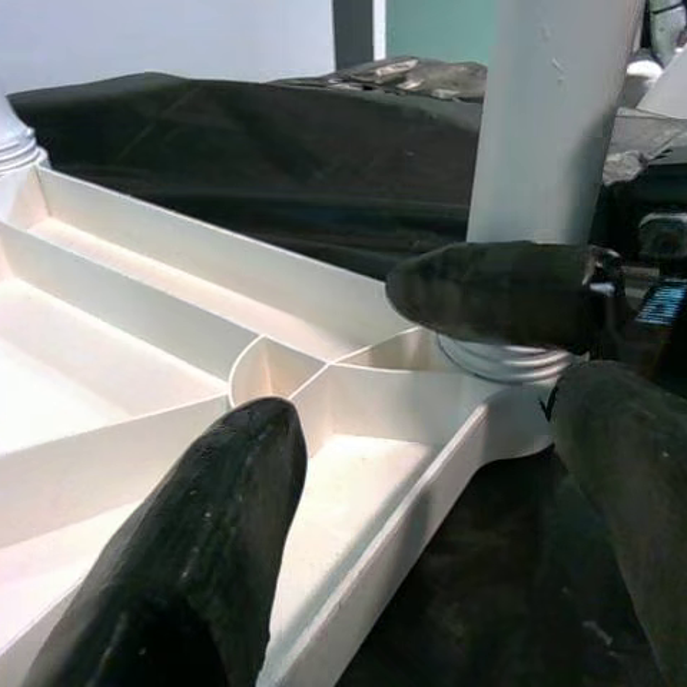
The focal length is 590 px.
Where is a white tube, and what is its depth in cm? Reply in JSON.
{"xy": [563, 50], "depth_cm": 13.2}
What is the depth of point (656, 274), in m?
0.15
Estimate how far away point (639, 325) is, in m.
0.14
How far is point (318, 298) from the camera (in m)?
0.24
